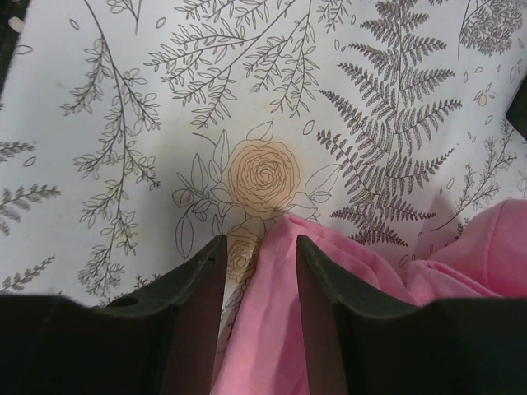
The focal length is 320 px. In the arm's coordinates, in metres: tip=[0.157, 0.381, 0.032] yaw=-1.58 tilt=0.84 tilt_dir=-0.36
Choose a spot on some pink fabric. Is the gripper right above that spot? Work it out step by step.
Pink fabric: pixel (486, 263)
Going straight down, the gripper lands at: (249, 235)
Gap right in the picture ~ 0.104 m
Gap up in the picture ~ -0.012 m
Picture right, in the arm's axes = (cos(yaw), sin(yaw)) = (cos(-1.58), sin(-1.58)) = (-0.009, -1.000)
Picture up, in the arm's axes = (-sin(yaw), cos(yaw)) = (1.000, -0.009)
Move = gap right * picture right + gap up * picture up = 0.104 * (-0.009, -1.000) + (-0.012) * (1.000, -0.009) = (-0.013, -0.104) m
Target = tip + move = (0.157, 0.381) + (-0.013, -0.104) = (0.144, 0.277) m
Length of the move = sqrt((-0.013)**2 + (-0.104)**2) = 0.105 m
Lined up (within 0.02 m)? 0.105 >= 0.02, so no
